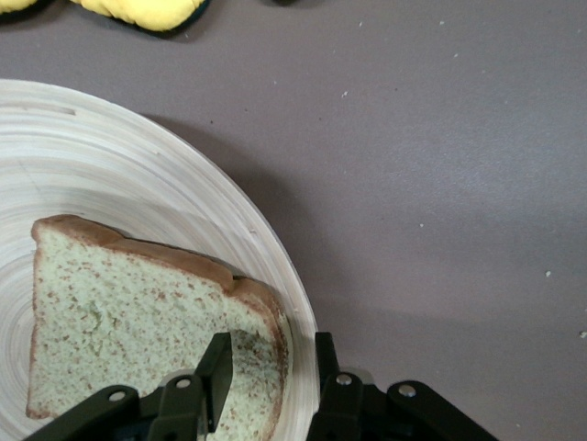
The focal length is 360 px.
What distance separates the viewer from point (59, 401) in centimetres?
18.9

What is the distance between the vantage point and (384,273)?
0.672 feet

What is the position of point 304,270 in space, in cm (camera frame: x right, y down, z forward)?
(0.5, 2.8, 20.8)

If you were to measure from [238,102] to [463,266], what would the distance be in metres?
0.158

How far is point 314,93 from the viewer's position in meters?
0.195

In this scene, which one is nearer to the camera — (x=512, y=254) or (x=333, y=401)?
(x=333, y=401)

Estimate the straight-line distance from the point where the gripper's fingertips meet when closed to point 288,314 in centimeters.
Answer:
1.8

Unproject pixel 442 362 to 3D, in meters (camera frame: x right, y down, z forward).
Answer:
(0.087, 0.083, 0.209)

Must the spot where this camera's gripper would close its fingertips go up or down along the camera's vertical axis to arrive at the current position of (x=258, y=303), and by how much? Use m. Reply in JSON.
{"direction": "up", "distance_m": 0.023}

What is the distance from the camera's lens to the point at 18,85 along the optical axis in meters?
0.158

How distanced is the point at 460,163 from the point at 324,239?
86 mm

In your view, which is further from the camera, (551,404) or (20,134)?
(551,404)

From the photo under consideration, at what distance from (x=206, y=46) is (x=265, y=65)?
3.5cm

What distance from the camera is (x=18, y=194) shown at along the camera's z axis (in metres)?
0.187

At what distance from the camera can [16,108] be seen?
0.538 ft

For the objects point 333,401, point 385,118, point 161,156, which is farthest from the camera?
point 385,118

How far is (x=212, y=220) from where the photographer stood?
0.562ft

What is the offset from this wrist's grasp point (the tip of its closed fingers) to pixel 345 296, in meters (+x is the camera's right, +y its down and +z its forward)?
(0.040, -0.016, 0.044)

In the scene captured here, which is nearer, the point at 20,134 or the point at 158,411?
the point at 158,411

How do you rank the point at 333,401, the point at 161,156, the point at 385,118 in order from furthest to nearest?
the point at 385,118 → the point at 161,156 → the point at 333,401

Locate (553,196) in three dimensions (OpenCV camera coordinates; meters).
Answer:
(0.142, -0.014, 0.193)

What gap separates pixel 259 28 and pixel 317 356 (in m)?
0.170

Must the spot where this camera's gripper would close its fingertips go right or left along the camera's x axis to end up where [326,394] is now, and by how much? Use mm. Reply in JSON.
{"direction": "right", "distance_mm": 20}

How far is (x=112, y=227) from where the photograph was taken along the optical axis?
0.625 ft

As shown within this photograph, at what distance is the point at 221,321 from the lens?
16.3cm

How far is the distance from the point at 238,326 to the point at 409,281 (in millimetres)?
102

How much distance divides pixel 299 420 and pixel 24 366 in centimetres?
17.0
